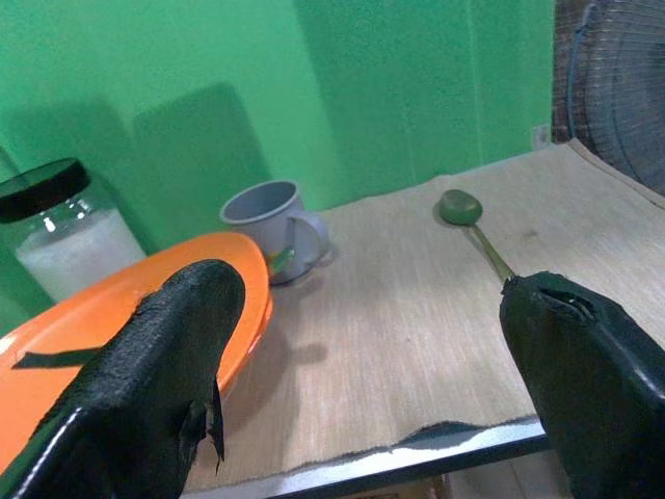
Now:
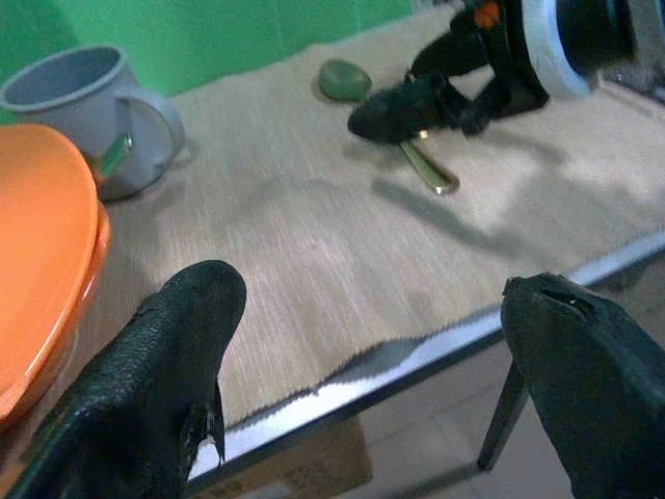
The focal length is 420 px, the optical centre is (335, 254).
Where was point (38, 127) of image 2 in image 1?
[240, 235]
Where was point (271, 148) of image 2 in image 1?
[392, 258]
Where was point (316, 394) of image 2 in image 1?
[391, 452]
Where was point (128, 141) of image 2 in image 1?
[291, 251]
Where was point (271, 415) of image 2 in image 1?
[355, 460]
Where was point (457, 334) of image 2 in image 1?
[512, 429]
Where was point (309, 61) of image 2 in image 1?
[434, 188]
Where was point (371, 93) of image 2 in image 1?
[481, 219]
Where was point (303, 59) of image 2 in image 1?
[430, 186]
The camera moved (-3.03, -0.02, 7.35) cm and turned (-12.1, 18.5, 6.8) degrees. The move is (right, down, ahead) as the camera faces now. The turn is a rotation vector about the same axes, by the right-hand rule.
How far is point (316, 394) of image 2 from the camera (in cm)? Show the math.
Same point in image 1: (391, 452)
Lens distortion: small
Without the rotation = (391, 452) rotated by (12.1, -18.5, -6.8) degrees = (271, 352)
Shift in x = 271 - 316 = -45 px
Pixels from centre = 271 - 335 = -64 px
Depth = (focal length * move right - pixels from centre * move ahead) / shift = (420 * (-3.03) - (-64) * 7.35) / (-45) = (-1272.6 - (-470.4)) / (-45) = -802.2 / (-45) = 17.8 cm
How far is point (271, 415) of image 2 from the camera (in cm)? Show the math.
Same point in image 1: (355, 460)
Lens distortion: small
Without the rotation = (355, 460) rotated by (12.1, -18.5, -6.8) degrees = (238, 367)
Shift in y = 367 - 415 = -48 px
Pixels from centre = 367 - 254 = 113 px
Depth = (focal length * move down - pixels from centre * move ahead) / shift = (420 * (-0.02) - 113 * 7.35) / (-48) = (-8.4 - 830.55) / (-48) = -838.95 / (-48) = 17.5 cm
